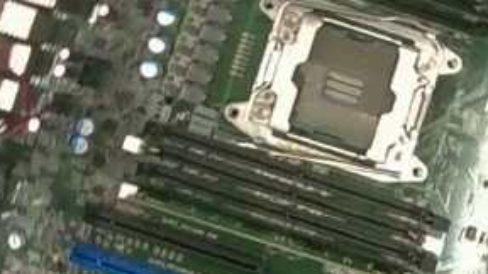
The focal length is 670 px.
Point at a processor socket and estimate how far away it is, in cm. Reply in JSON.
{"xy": [346, 80], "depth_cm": 33.1}
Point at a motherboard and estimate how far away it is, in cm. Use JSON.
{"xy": [287, 102], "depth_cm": 32.6}
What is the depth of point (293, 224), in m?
0.33
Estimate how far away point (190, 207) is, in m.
0.33
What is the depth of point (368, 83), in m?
0.33
